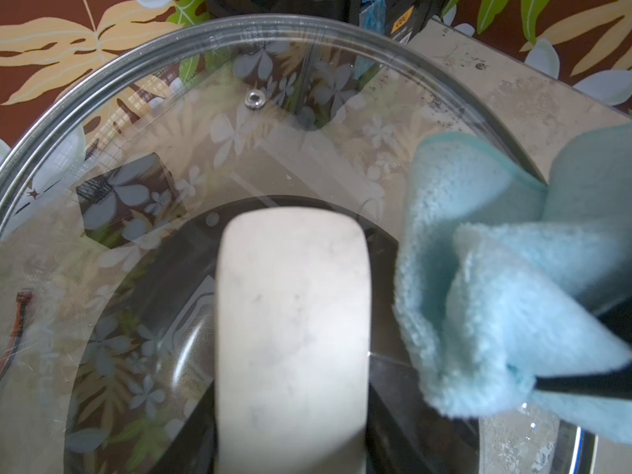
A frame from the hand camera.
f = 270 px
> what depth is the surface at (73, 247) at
approximately 0.32 meters
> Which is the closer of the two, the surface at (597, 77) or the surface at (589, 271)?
the surface at (589, 271)
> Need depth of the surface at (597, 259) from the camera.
approximately 0.09 meters
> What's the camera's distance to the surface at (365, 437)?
approximately 0.08 meters
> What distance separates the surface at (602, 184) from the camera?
approximately 0.10 meters
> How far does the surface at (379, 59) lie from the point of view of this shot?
approximately 0.16 meters
